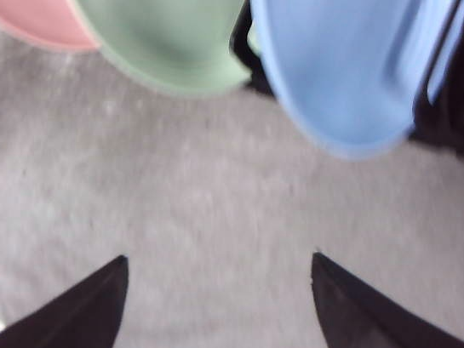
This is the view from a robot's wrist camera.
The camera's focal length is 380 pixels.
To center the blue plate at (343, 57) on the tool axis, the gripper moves 8.1 centimetres to the right and 5.3 centimetres up.
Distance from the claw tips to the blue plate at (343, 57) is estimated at 18.5 centimetres.
